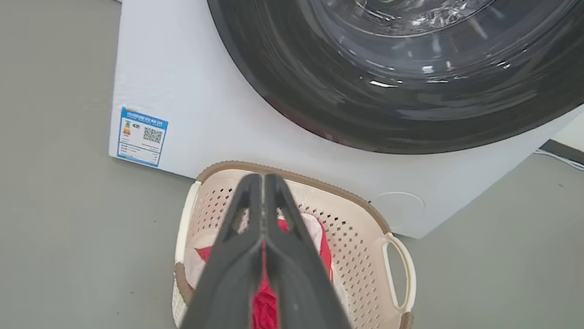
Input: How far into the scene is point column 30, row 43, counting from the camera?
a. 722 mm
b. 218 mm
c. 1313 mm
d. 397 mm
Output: a
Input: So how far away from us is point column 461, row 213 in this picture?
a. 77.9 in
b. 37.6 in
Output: b
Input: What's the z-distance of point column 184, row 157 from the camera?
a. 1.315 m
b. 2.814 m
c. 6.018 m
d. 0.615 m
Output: d
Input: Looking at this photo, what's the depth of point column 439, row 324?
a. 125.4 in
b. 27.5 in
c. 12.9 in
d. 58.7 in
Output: b
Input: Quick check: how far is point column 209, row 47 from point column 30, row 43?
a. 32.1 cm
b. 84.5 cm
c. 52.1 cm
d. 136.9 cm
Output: c
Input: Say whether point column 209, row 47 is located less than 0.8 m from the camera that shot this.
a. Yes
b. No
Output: a
